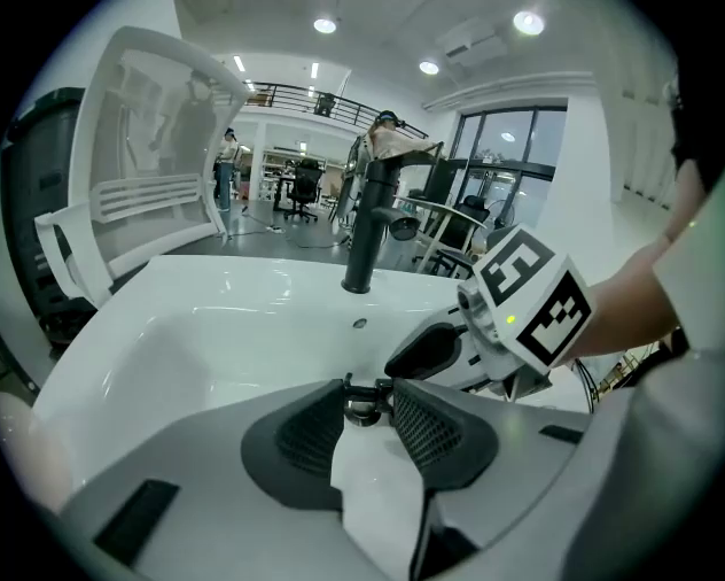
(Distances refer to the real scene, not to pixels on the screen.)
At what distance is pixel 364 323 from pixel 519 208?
4.790m

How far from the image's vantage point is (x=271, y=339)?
0.673 feet

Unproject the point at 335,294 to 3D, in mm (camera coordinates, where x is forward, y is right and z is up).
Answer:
(250, -39, -6)

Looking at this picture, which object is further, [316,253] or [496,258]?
[316,253]

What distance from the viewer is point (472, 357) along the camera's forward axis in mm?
124

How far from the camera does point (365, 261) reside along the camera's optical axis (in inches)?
9.60

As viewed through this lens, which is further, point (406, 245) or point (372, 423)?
point (406, 245)

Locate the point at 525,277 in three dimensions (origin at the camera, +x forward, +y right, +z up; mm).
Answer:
(89, 108, 9)

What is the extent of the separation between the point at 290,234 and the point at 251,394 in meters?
2.235

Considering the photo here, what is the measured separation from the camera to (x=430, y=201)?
4.417 feet

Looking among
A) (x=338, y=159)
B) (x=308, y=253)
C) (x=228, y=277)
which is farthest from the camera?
(x=338, y=159)

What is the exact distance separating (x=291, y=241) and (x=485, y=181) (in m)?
4.905

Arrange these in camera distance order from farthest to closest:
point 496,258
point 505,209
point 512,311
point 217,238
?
1. point 505,209
2. point 217,238
3. point 496,258
4. point 512,311

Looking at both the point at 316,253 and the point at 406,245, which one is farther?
the point at 406,245

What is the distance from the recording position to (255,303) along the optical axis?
195 millimetres

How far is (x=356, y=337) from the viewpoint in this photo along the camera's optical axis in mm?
246

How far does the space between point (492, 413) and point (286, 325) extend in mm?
214

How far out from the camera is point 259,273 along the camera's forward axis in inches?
9.32

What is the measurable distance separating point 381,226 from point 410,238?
73 millimetres

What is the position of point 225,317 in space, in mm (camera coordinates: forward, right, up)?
(173, -161, -31)

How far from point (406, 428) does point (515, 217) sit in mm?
4813

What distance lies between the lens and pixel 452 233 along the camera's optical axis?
6.577 feet

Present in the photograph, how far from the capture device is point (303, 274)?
10.45 inches
